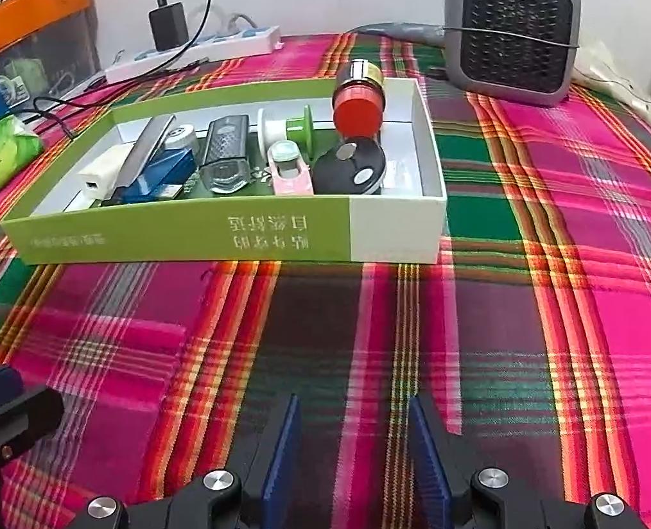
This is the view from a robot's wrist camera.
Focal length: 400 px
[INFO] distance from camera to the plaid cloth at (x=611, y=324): 5.4 in
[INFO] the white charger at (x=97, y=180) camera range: 8.6 in
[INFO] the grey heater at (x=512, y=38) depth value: 10.2 in
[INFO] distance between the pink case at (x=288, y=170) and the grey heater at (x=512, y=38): 9.0 in
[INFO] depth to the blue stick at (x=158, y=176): 8.4 in
